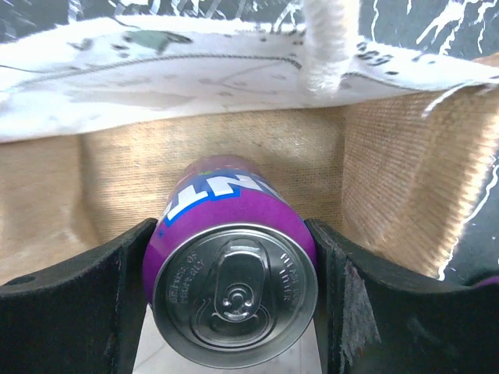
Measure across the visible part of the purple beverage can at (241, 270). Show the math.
Actual size ≈ 6.3 cm
Edges: (154, 231), (315, 303)
Size in the image = √((315 - 154)² + (303 - 231)²) = 176 px
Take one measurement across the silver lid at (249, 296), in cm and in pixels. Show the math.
Actual size ≈ 5.6 cm
Edges: (153, 296), (316, 296)
Size in the image = 316 - 153 = 163 px
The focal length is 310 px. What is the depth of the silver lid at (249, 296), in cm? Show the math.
Depth = focal length × actual size / size in the image = 310 × 5.6 / 163 = 10.7 cm
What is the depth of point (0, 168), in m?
0.156
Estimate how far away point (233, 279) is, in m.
0.099
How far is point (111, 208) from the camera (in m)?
0.244
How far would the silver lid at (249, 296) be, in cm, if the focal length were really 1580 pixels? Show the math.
Depth = focal length × actual size / size in the image = 1580 × 5.6 / 163 = 54.3 cm
